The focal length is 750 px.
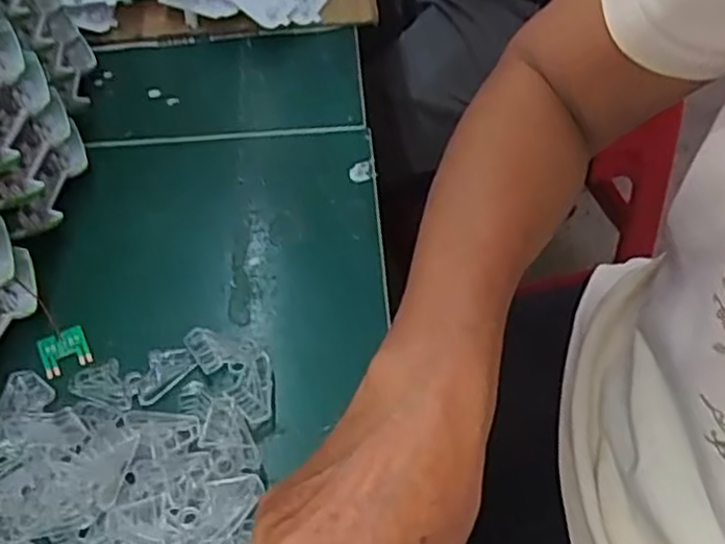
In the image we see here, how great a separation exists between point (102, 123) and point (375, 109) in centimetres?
33.8

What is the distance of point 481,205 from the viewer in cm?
34.6

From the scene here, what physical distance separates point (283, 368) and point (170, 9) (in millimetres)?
377

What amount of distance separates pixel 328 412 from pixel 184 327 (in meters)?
0.095

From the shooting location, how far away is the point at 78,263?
1.464ft

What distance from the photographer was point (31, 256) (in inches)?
16.90

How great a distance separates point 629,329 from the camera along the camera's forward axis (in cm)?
45.8

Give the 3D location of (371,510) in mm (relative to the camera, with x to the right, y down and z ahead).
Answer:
(3, 80, 251)

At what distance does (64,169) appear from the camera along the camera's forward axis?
49.4 cm

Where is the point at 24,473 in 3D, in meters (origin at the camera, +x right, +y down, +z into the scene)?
(-0.158, 0.094, 0.349)

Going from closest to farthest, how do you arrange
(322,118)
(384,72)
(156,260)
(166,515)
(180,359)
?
(166,515) → (180,359) → (156,260) → (322,118) → (384,72)

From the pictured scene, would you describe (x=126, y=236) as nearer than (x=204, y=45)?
Yes

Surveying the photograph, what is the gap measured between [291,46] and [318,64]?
0.040 meters

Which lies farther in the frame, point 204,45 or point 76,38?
point 204,45

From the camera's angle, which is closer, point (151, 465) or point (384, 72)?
point (151, 465)

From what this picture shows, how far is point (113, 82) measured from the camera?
0.584 metres

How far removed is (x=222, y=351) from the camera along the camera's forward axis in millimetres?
403

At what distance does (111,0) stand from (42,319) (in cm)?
31.5

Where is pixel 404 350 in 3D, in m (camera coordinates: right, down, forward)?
(0.016, 0.031, 0.291)

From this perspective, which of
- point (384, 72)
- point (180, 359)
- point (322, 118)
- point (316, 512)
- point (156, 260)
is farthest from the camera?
point (384, 72)

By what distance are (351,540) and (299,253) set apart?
236 mm

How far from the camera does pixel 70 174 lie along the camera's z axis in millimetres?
493

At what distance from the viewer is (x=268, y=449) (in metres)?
0.372
